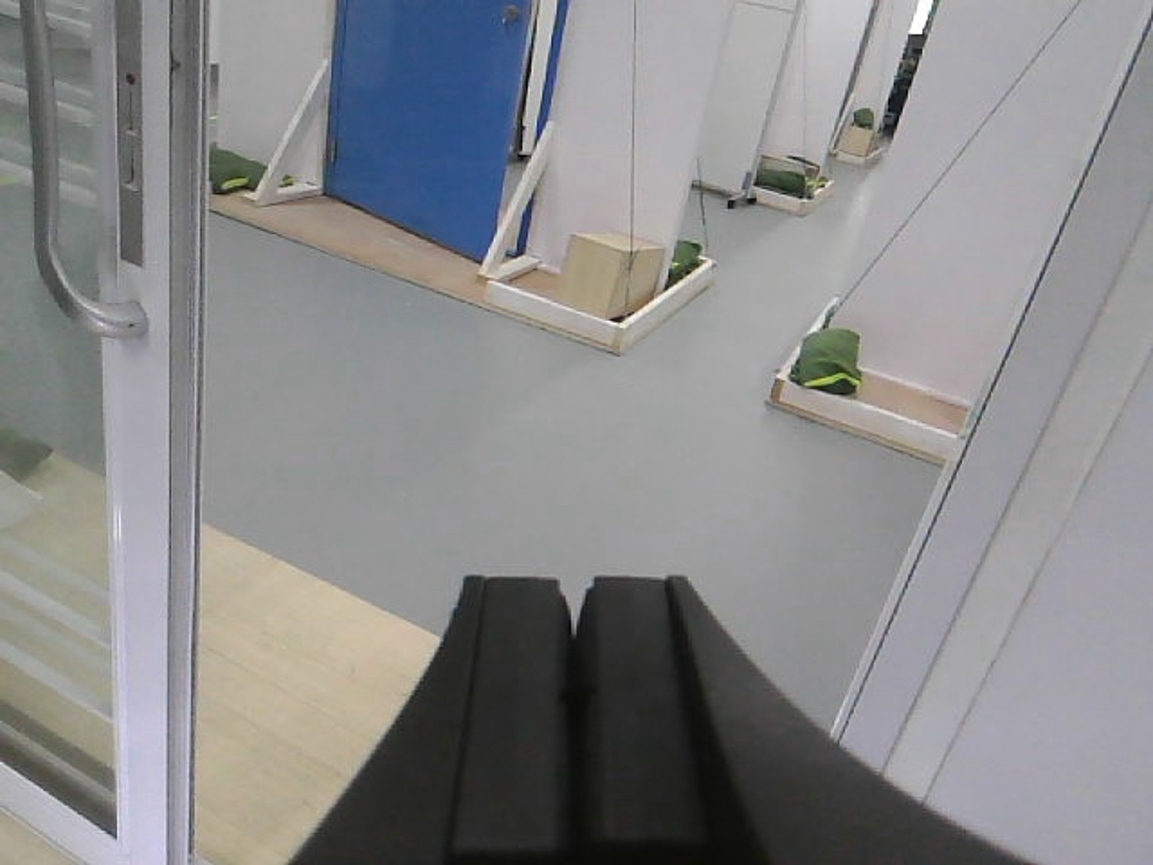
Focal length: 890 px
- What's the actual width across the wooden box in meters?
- 0.29 m
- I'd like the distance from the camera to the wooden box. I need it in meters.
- 2.96 m
